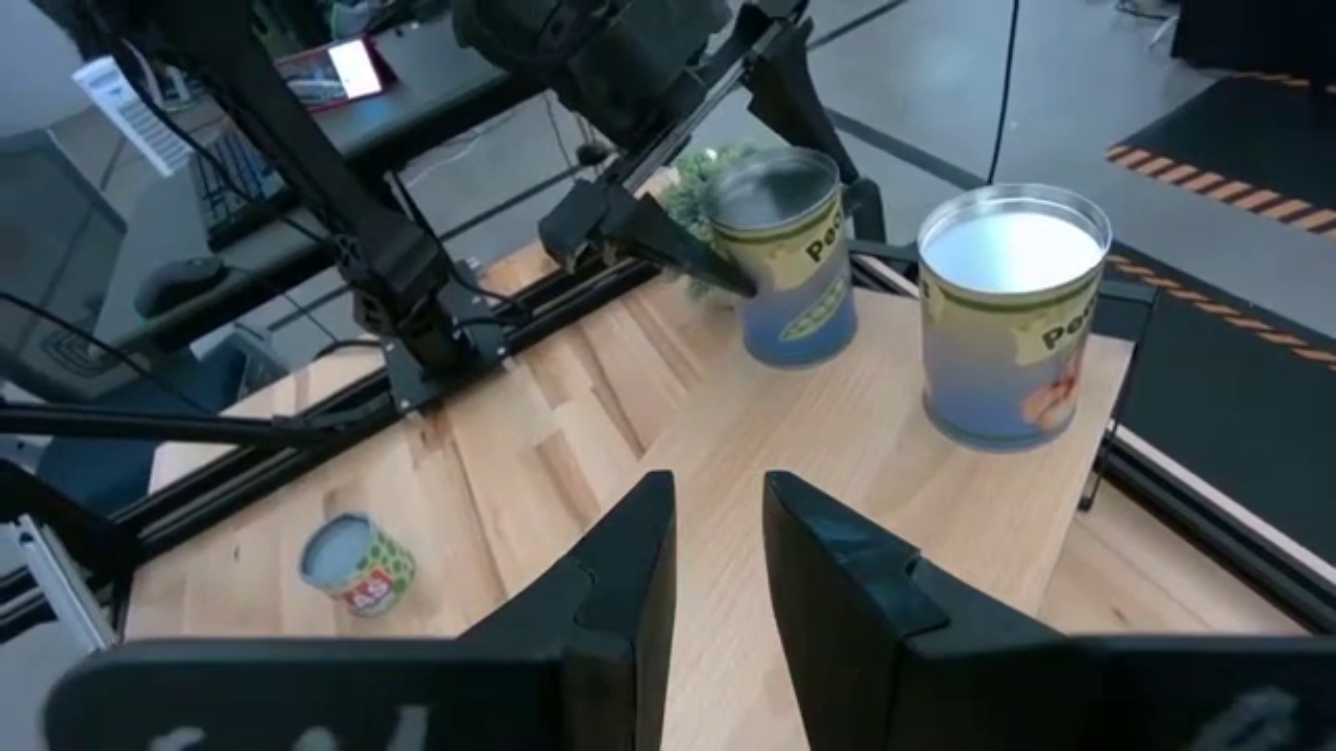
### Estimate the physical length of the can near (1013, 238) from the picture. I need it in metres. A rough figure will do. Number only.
0.11

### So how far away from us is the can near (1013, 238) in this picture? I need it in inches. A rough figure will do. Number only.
10

